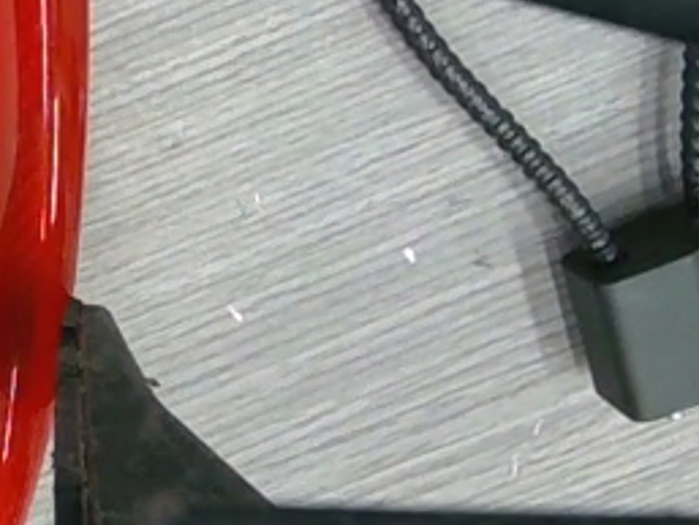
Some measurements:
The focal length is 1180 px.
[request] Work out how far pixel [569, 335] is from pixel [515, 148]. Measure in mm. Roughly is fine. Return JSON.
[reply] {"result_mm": 48}
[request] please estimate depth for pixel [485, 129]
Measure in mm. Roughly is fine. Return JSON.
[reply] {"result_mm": 220}
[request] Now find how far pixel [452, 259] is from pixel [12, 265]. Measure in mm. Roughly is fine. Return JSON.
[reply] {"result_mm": 122}
